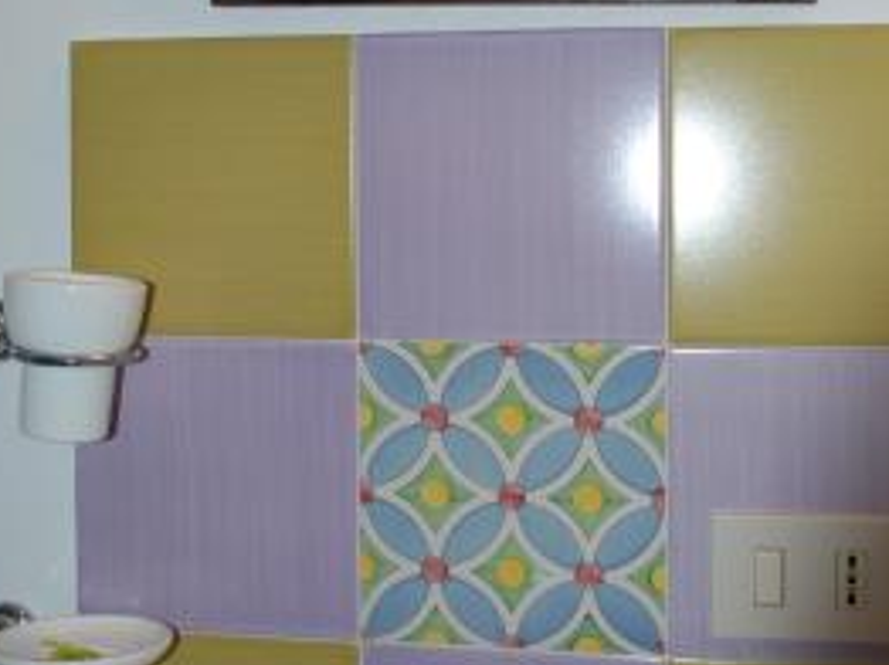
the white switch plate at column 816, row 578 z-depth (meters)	1.43
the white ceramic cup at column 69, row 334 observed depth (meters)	1.43
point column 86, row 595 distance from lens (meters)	1.53
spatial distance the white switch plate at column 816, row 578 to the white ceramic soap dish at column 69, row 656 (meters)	0.47
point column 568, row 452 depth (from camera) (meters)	1.46
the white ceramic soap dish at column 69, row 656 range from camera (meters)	1.45
